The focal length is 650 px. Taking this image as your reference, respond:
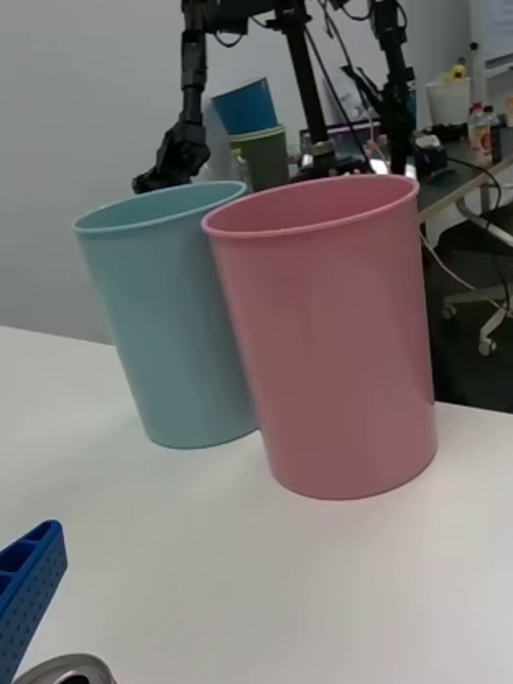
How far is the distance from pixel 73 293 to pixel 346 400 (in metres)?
1.553

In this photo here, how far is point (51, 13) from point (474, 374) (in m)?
1.770

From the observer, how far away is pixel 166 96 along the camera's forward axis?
2.076 metres

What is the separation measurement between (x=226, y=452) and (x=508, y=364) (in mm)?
1994

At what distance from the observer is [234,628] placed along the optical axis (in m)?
0.411

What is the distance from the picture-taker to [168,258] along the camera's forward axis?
0.545 m

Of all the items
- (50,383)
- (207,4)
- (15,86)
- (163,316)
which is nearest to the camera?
(163,316)

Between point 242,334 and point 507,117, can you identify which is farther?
point 507,117

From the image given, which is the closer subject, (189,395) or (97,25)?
(189,395)

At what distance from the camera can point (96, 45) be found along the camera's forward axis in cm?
186.4

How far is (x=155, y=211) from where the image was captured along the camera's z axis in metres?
0.677

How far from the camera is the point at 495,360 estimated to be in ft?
7.858

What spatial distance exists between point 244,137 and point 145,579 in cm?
186.0

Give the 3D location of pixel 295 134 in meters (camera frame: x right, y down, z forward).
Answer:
(0.155, -0.820, 2.551)

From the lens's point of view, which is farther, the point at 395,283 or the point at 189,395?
the point at 189,395

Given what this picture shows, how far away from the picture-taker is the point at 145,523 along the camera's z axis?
1.746 feet

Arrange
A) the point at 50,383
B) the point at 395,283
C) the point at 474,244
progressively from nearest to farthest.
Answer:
the point at 395,283
the point at 50,383
the point at 474,244

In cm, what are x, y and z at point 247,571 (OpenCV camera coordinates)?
(-0.6, 16.2, 45.6)

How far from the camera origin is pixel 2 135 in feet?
5.527

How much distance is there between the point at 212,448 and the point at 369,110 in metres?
2.367

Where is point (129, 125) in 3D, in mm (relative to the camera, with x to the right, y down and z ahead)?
(-380, -651, 1978)

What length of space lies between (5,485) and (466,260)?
9.915 ft

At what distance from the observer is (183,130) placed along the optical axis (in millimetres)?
1041
